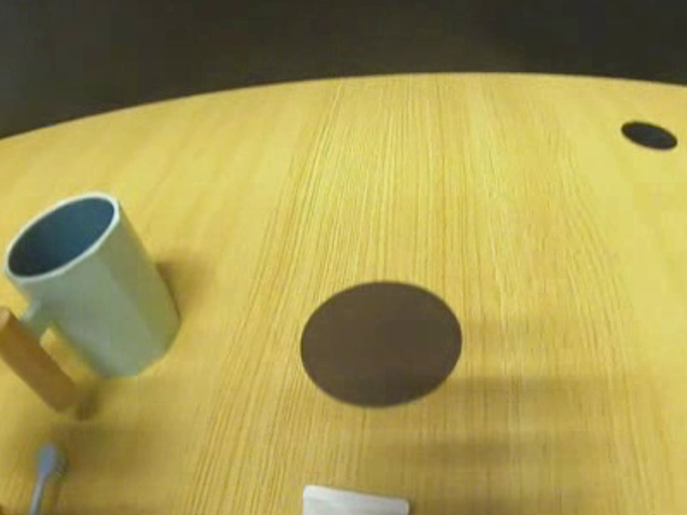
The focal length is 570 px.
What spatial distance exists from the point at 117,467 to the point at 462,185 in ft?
1.081

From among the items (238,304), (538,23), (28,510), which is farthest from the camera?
(538,23)

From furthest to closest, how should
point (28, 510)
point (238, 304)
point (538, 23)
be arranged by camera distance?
point (538, 23)
point (238, 304)
point (28, 510)

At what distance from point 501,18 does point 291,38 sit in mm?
227

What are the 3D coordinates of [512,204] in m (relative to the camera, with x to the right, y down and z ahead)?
(0.123, -0.047, 0.395)

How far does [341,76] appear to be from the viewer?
61.6 centimetres

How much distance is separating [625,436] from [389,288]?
17.2 centimetres

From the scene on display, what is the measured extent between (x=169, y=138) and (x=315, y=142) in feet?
0.584

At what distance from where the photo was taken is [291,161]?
19.25 inches

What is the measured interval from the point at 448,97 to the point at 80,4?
1.496 ft

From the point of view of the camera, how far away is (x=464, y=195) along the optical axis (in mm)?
409

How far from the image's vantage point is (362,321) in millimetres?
326

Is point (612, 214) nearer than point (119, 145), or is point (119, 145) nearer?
point (612, 214)

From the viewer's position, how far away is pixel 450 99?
1.782 ft

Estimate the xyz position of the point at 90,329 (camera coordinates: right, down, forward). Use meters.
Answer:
(-0.147, 0.042, 0.294)

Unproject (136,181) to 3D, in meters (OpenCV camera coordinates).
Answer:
(-0.201, -0.090, 0.516)

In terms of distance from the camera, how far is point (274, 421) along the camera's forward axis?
283 millimetres

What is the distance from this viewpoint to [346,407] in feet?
0.927

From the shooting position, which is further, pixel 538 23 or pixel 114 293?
pixel 538 23

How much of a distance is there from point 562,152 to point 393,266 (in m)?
0.205

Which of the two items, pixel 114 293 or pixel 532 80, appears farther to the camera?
pixel 532 80

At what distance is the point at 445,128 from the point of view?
0.493 meters

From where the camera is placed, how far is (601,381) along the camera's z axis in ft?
0.876
